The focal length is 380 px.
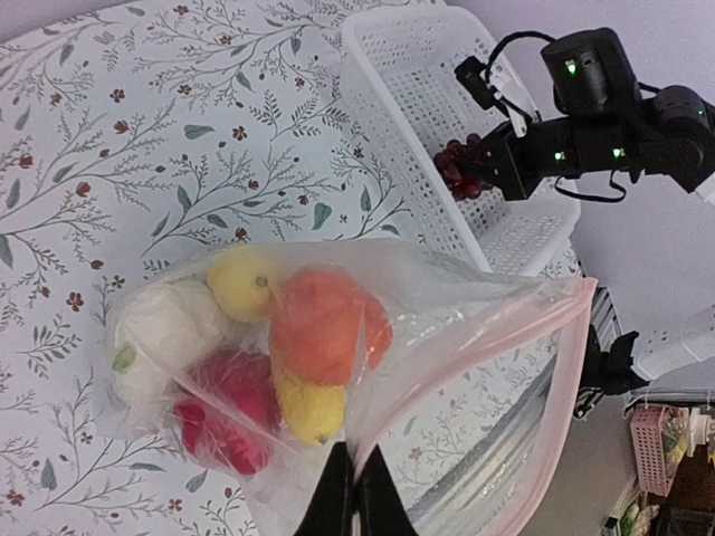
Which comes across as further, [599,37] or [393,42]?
[393,42]

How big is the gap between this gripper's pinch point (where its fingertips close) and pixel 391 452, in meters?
0.347

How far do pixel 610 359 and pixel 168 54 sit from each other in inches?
29.14

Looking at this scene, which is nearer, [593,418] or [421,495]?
[421,495]

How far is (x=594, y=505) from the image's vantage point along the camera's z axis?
58.0cm

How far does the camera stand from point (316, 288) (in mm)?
225

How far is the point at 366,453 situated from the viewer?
81 mm

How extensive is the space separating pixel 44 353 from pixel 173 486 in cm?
17.0

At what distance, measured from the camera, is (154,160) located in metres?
0.330

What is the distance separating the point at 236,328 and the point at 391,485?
211mm

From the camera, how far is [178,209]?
336mm

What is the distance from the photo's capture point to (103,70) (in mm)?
312

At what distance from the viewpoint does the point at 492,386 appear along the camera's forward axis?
484mm

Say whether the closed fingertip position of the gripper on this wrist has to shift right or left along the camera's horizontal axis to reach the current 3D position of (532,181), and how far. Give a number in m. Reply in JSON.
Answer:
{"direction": "right", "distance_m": 0.176}

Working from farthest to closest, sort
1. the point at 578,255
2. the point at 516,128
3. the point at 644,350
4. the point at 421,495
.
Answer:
the point at 578,255, the point at 644,350, the point at 421,495, the point at 516,128

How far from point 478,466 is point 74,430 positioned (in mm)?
481

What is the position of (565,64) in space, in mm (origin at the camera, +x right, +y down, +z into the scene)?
(166, -156, 239)

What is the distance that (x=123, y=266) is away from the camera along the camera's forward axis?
0.995ft

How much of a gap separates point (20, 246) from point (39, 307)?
2.39 inches

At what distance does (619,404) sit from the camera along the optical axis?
660 millimetres

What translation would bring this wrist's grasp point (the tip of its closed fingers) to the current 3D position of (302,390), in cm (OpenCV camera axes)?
(-3.1, 2.4, 12.4)

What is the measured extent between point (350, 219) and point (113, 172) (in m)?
0.256

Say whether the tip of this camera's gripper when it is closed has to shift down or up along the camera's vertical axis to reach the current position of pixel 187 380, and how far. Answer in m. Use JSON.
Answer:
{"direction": "down", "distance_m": 0.030}

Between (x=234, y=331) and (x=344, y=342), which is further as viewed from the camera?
(x=234, y=331)

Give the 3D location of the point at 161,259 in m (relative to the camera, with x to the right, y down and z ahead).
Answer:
(-0.178, -0.003, 0.322)

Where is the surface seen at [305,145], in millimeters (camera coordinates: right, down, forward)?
(-54, -131, 411)

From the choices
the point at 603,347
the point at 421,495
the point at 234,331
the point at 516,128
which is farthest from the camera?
the point at 603,347
